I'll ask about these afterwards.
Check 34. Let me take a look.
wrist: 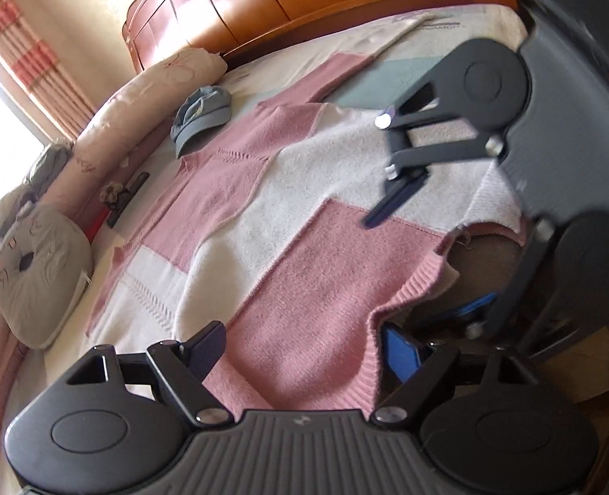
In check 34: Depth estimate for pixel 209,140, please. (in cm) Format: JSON {"result_cm": 54.9}
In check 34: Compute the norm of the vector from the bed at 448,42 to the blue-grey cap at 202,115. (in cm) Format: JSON {"result_cm": 50.5}
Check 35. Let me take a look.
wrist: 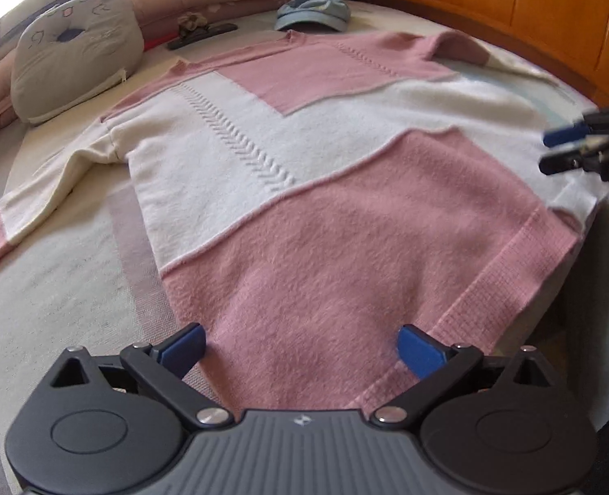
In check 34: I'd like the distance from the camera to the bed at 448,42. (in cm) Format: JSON {"result_cm": 34.7}
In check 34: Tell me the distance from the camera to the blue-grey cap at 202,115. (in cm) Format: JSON {"result_cm": 59.3}
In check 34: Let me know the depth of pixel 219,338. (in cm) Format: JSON {"result_cm": 13.2}
